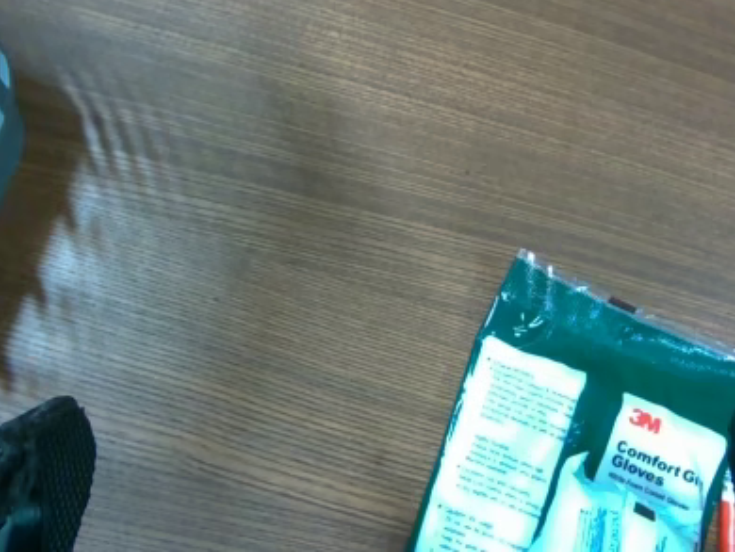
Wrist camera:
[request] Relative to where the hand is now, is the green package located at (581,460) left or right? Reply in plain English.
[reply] right
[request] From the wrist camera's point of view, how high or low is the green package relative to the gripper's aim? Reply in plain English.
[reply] That's 153 millimetres down, gripper frame.
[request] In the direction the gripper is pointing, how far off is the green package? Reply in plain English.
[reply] Roughly 132 millimetres ahead of the tips.
